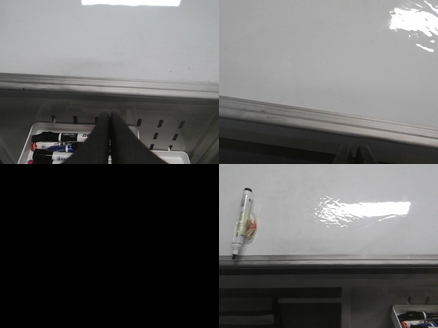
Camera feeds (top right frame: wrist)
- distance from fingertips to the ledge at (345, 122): 8.6 centimeters
